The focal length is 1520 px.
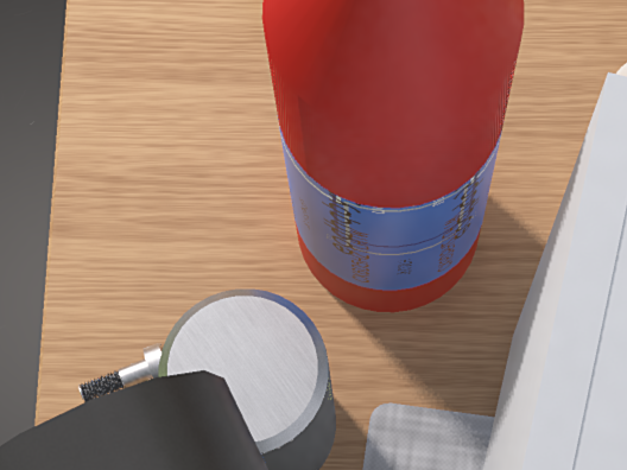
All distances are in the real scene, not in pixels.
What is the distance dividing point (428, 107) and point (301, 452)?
7.40 inches

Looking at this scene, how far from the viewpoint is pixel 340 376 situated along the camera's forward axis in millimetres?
707

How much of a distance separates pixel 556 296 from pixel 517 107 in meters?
0.342

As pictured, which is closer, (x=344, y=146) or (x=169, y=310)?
(x=344, y=146)

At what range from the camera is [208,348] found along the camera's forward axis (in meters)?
0.588

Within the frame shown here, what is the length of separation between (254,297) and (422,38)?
162mm

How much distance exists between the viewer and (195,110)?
75.0 cm

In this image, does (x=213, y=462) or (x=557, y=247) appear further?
(x=557, y=247)

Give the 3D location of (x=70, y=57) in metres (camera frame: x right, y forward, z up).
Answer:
(-0.121, 0.761, 0.089)

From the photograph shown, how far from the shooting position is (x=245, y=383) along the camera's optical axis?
58.3cm

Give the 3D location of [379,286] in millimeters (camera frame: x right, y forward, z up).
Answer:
(29, 672, -23)

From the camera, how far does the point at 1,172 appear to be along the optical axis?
1758mm

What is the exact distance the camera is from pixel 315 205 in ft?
1.977

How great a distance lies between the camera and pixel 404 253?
0.624 m

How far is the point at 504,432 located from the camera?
0.549m

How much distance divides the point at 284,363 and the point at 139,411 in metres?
0.259

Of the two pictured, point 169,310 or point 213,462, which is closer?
point 213,462
